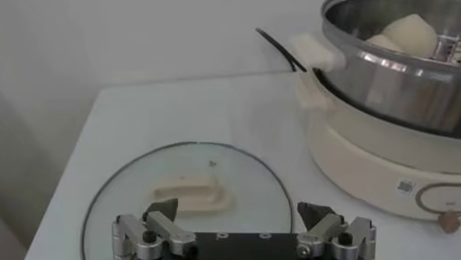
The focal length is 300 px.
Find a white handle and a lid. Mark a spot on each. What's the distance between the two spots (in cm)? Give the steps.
White handle: at (321, 56), depth ≈ 34.4 cm
Lid: at (258, 211), depth ≈ 40.8 cm
Difference across the image ≈ 20.6 cm
Depth difference = 40.8 − 34.4 = 6.4 cm
Distance = √(difference across the image² + depth difference²) = √(20.6² + 6.4²) = 21.6 cm
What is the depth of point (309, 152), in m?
0.497
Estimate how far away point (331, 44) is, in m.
0.352
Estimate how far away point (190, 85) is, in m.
0.666
